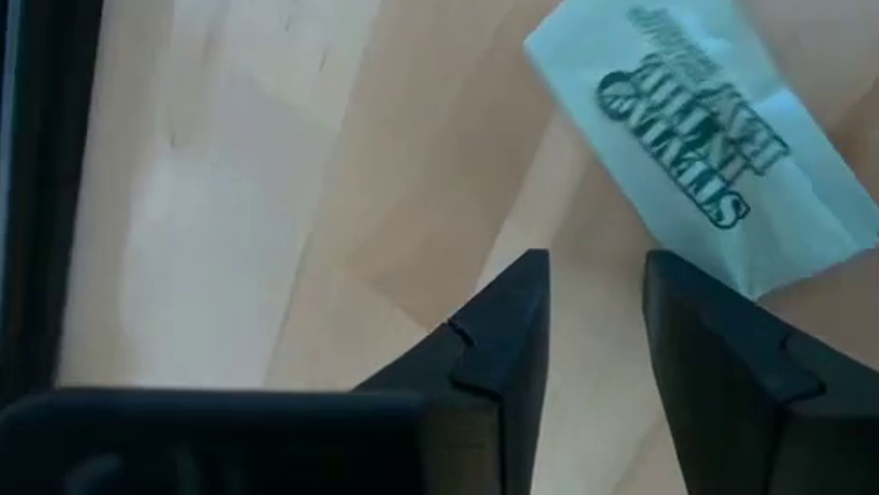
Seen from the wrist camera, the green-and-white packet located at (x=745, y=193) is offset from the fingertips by 2 cm to the right.
